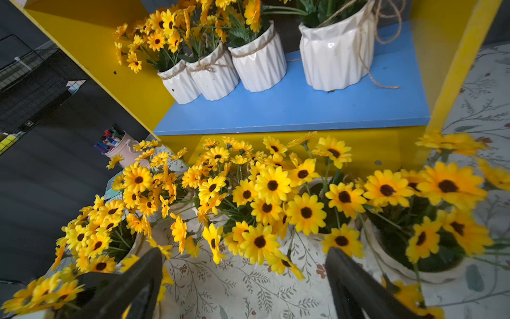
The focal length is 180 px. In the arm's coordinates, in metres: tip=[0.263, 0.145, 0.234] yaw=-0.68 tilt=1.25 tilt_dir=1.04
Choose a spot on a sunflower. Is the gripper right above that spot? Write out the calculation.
Sunflower: pixel (450, 184)
Where the gripper would land: (313, 306)
Error right in the picture ≈ 0.141 m
Error up in the picture ≈ 0.056 m
Picture right, in the arm's axes = (cos(yaw), sin(yaw)) = (cos(-0.68), sin(-0.68)) = (0.778, -0.629)
Picture up, in the arm's axes = (-sin(yaw), cos(yaw)) = (0.629, 0.778)
Move = error right × picture right + error up × picture up = 0.141 × (0.778, -0.629) + 0.056 × (0.629, 0.778) = (0.145, -0.045) m
Target = tip + move = (0.263, 0.145) + (0.145, -0.045) = (0.408, 0.100) m
Length of the move = √(0.145² + (-0.045)²) = 0.152 m
Lined up (within 0.02 m)? 0.152 ≥ 0.02, so no
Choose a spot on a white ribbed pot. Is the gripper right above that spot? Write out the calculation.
White ribbed pot: pixel (330, 48)
Where the gripper would land: (313, 306)
Error right in the picture ≈ 0.102 m
Error up in the picture ≈ 0.215 m
Picture right, in the arm's axes = (cos(yaw), sin(yaw)) = (cos(-0.68), sin(-0.68)) = (0.778, -0.629)
Picture up, in the arm's axes = (-sin(yaw), cos(yaw)) = (0.629, 0.778)
Move = error right × picture right + error up × picture up = 0.102 × (0.778, -0.629) + 0.215 × (0.629, 0.778) = (0.215, 0.103) m
Target = tip + move = (0.263, 0.145) + (0.215, 0.103) = (0.478, 0.248) m
Length of the move = √(0.215² + 0.103²) = 0.238 m
Lined up (within 0.02 m)? 0.238 ≥ 0.02, so no
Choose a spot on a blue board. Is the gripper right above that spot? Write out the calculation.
Blue board: pixel (291, 106)
Where the gripper would land: (313, 306)
Error right in the picture ≈ 0.039 m (measured parallel to the ground, though from here the point appears left of the landing spot)
Error up in the picture ≈ 0.218 m
Picture right, in the arm's axes = (cos(yaw), sin(yaw)) = (cos(-0.68), sin(-0.68)) = (0.778, -0.629)
Picture up, in the arm's axes = (-sin(yaw), cos(yaw)) = (0.629, 0.778)
Move = error right × picture right + error up × picture up = 0.039 × (0.778, -0.629) + 0.218 × (0.629, 0.778) = (0.167, 0.145) m
Target = tip + move = (0.263, 0.145) + (0.167, 0.145) = (0.430, 0.290) m
Length of the move = √(0.167² + 0.145²) = 0.221 m
Lined up (within 0.02 m)? 0.221 ≥ 0.02, so no
